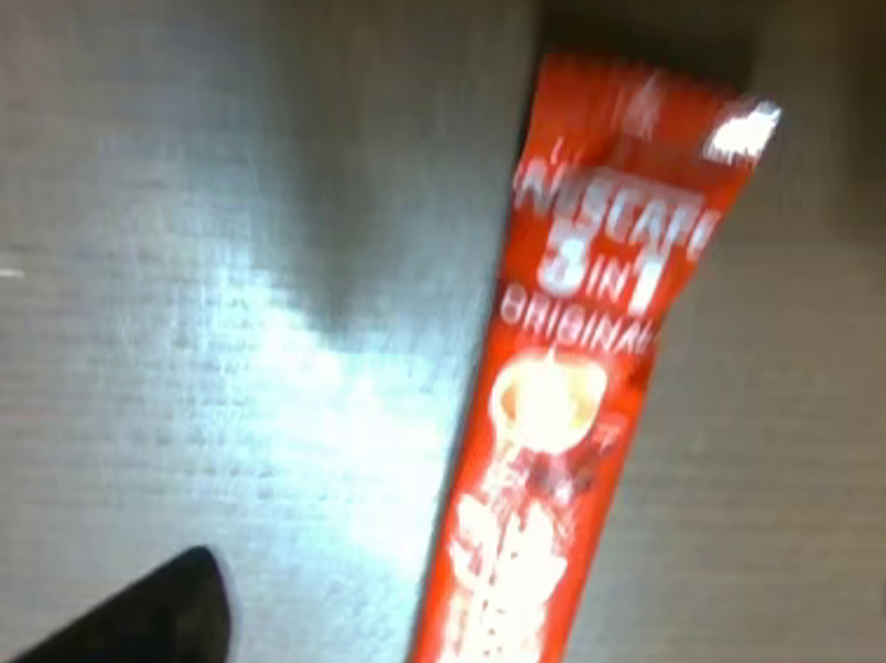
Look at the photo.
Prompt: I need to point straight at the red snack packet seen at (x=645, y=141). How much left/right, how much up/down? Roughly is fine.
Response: In the wrist camera view, aligning the jaws with the red snack packet seen at (x=645, y=141) takes a move of 1 cm to the right and 5 cm up.

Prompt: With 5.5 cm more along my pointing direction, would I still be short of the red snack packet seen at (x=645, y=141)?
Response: nope

